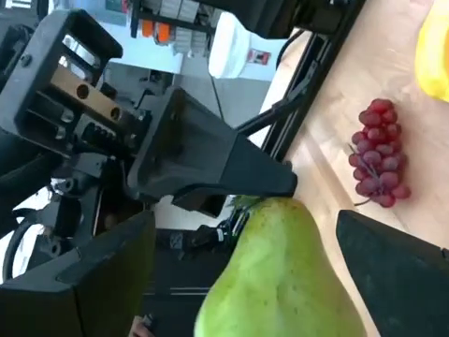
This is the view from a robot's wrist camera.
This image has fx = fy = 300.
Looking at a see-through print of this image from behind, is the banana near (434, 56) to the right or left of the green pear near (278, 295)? left
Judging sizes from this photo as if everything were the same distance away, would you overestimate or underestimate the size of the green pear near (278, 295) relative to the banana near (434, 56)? overestimate
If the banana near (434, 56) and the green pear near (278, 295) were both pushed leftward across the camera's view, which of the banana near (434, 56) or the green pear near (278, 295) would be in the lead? the green pear
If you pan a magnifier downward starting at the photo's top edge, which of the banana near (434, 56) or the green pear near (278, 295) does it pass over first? the banana
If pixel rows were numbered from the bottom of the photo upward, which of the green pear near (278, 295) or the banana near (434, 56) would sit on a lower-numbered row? the green pear
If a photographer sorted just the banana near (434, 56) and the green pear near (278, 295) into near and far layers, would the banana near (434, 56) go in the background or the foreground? the background
